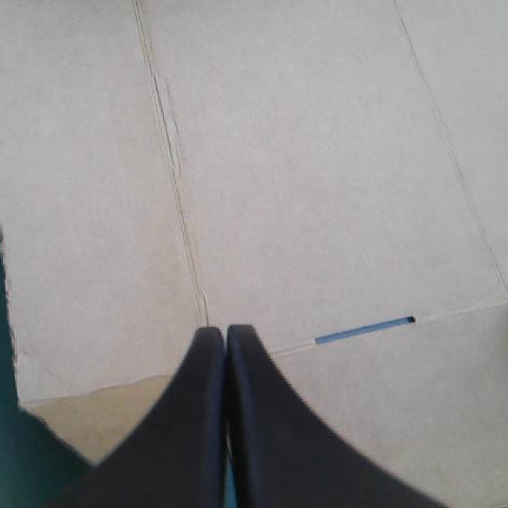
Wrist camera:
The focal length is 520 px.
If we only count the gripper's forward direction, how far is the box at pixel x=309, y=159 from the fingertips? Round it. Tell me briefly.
0.22 m forward.
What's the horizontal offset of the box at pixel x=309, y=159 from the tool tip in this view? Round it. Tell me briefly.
Close to 0.06 m right.
